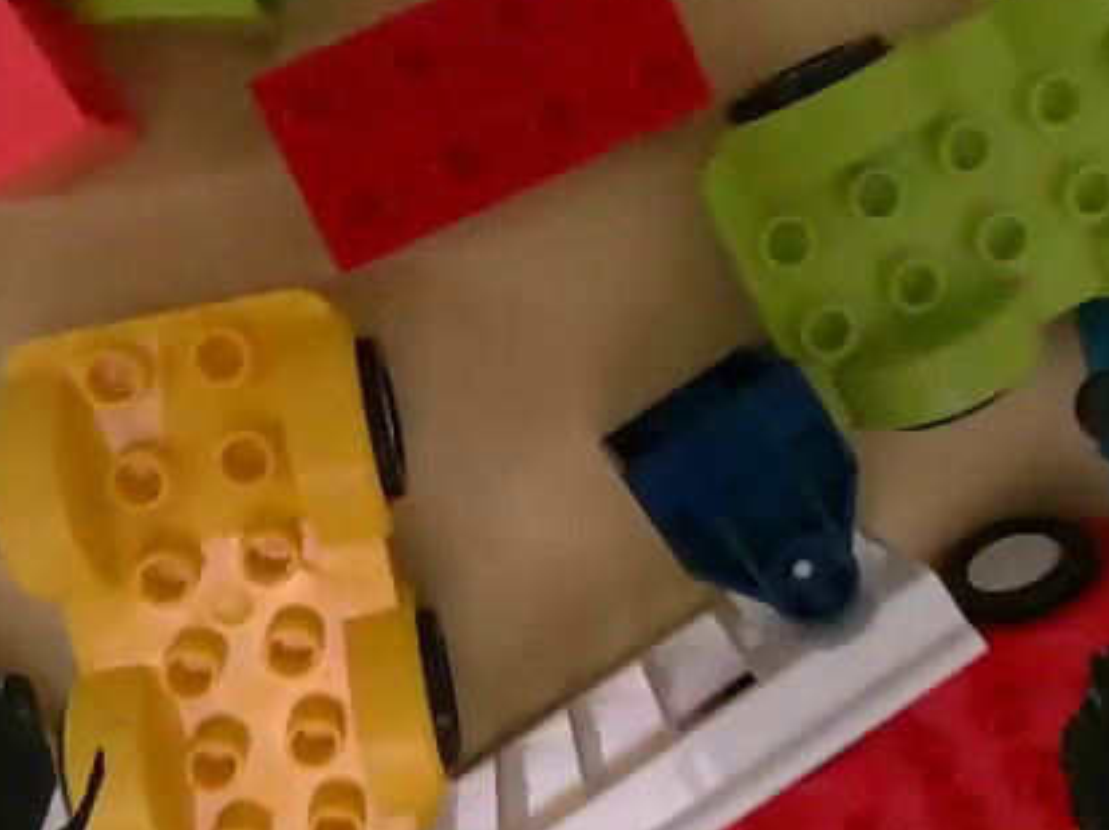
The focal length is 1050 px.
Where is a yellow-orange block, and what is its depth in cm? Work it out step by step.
Pixel: (175, 467)
Edge pixels: (67, 627), (386, 555)
Span in pixels = sqrt((386 - 67)^2 + (627 - 555)^2) = 327 px
True span: about 5.3 cm
Depth = focal length * true span / span in pixels = 1050 * 5.3 / 327 = 17.0 cm
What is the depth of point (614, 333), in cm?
19.3
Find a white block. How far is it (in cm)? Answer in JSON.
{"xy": [764, 700], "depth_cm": 16.5}
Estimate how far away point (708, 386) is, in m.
0.183
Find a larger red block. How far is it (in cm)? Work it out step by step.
Pixel: (411, 124)
Edge pixels: (294, 177), (674, 4)
Span in pixels = sqrt((674 - 294)^2 + (177 - 4)^2) = 418 px
True span: about 6.5 cm
Depth = focal length * true span / span in pixels = 1050 * 6.5 / 418 = 16.3 cm
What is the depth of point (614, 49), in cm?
16.4
